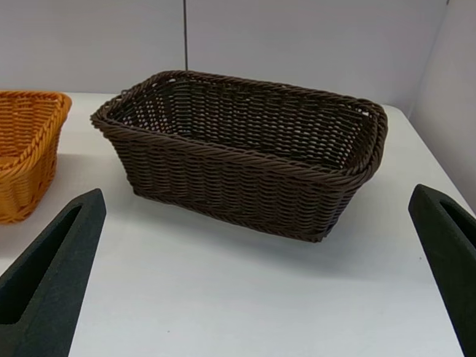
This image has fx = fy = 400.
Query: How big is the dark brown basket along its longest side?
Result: I'd put the dark brown basket at 266mm.
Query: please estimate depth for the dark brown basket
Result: 337mm, roughly.
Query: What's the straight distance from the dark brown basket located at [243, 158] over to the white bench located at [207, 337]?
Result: About 148mm.
